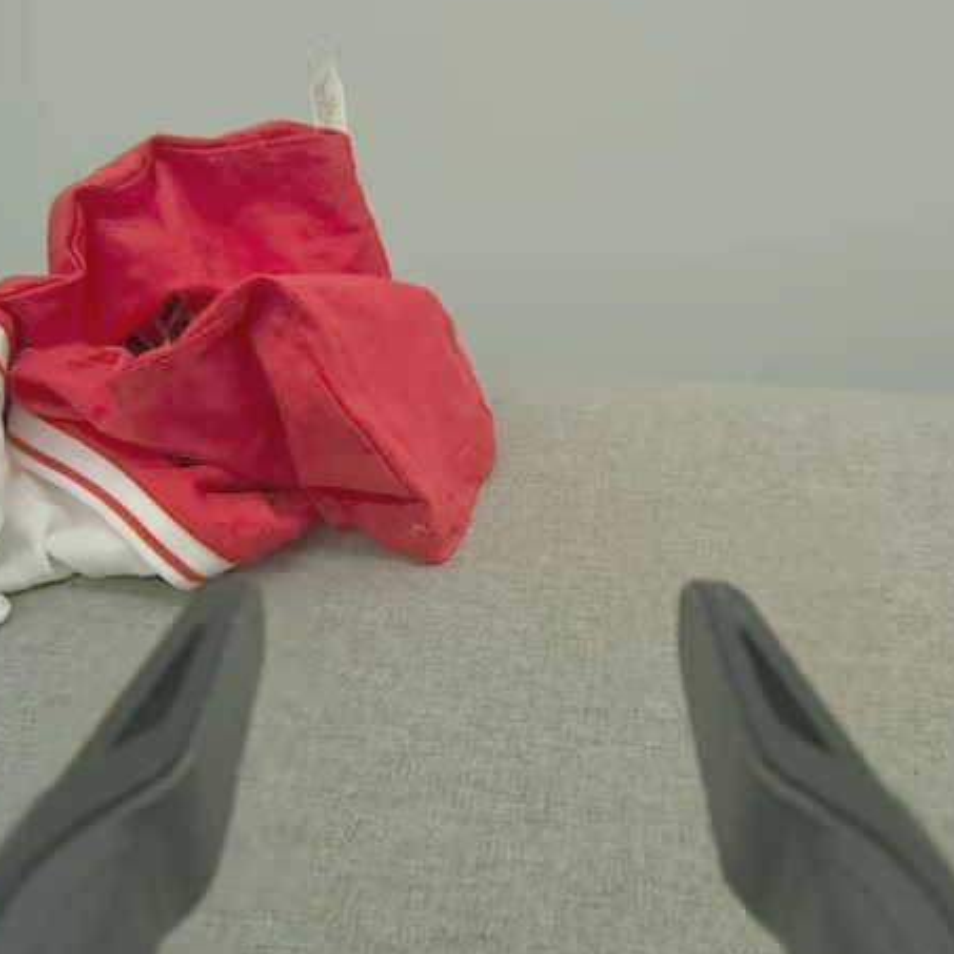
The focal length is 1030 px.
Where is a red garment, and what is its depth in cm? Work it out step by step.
Pixel: (232, 354)
Opposite edges: (126, 155), (161, 559)
Size in pixels = sqrt((161 - 126)^2 + (559 - 155)^2) = 406 px
Real size: about 13.7 cm
Depth = focal length * real size / size in pixels = 1030 * 13.7 / 406 = 34.8 cm
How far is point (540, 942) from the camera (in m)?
0.221
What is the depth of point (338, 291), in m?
0.330
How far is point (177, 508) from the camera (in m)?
0.323
